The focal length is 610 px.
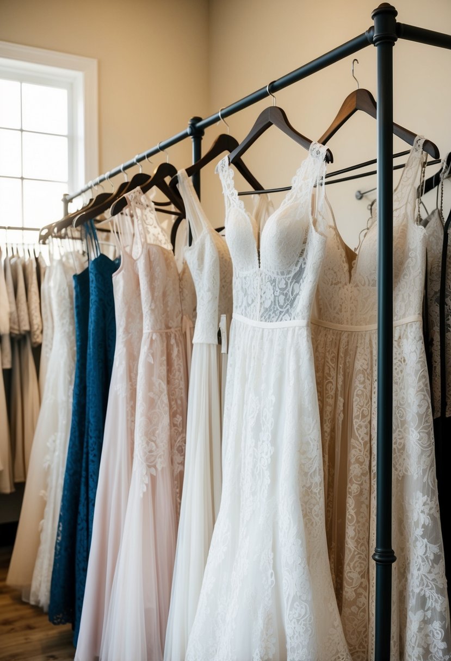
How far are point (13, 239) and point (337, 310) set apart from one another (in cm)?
239

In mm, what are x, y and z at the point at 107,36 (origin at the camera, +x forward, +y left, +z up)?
(3639, 706, 1770)

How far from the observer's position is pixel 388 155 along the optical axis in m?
1.21

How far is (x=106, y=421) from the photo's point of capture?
2.00m

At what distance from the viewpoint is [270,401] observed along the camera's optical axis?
1.45 m

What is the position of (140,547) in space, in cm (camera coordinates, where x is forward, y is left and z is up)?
(177, 25, -63)

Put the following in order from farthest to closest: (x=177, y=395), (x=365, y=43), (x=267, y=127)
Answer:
(x=177, y=395) → (x=267, y=127) → (x=365, y=43)

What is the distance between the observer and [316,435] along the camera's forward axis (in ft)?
4.45

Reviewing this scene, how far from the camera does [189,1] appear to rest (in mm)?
3908

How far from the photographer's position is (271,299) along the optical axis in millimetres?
1506

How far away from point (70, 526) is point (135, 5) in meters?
3.11

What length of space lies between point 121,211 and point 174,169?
23cm

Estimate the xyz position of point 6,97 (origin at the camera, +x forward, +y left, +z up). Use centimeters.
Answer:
(351, 127, 136)

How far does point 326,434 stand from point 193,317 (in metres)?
0.68

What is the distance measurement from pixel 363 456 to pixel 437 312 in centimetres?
38

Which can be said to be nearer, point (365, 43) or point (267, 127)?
point (365, 43)

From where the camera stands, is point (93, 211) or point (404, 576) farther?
point (93, 211)

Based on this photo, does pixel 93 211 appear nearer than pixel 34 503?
Yes

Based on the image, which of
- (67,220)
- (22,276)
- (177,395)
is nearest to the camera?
(177,395)

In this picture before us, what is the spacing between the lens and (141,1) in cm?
374

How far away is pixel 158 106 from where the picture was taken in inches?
150

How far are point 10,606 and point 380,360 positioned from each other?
2.25m

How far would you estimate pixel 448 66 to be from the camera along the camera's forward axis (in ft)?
7.12
